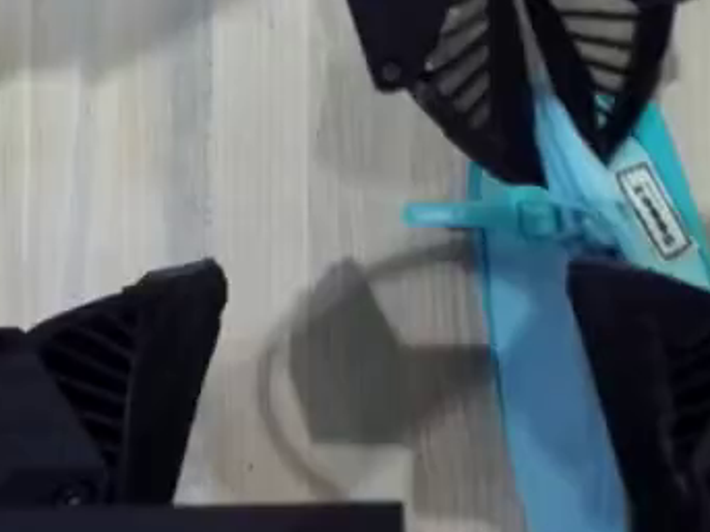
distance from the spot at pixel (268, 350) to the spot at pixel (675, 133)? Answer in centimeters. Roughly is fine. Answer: About 19cm apart.
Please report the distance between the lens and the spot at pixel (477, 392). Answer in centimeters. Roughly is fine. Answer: 31cm, roughly.
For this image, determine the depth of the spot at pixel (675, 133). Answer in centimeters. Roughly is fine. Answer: Its depth is about 28cm.
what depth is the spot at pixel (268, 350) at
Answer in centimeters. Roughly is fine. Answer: I'd estimate 33cm.
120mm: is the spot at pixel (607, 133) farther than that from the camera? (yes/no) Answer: yes
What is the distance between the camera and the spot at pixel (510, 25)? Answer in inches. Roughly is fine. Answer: 8in from the camera.
